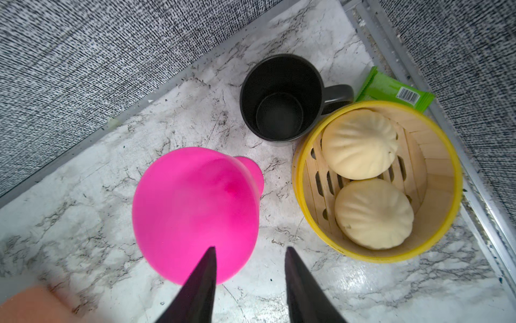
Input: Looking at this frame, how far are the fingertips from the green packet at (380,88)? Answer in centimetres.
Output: about 26.0cm
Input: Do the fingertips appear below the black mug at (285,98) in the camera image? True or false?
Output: true
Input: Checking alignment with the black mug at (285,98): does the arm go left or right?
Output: right
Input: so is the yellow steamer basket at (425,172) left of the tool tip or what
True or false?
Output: false
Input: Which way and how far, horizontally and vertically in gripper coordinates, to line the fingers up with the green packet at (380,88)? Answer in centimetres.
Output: right: 16.9cm and up: 5.7cm
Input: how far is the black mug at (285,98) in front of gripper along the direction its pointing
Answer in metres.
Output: about 0.210m
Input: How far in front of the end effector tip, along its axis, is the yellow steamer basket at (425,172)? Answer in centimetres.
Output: about 12.2cm
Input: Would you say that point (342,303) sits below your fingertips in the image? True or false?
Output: true
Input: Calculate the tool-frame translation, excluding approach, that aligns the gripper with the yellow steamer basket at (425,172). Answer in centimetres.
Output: right: 20.5cm and down: 2.3cm
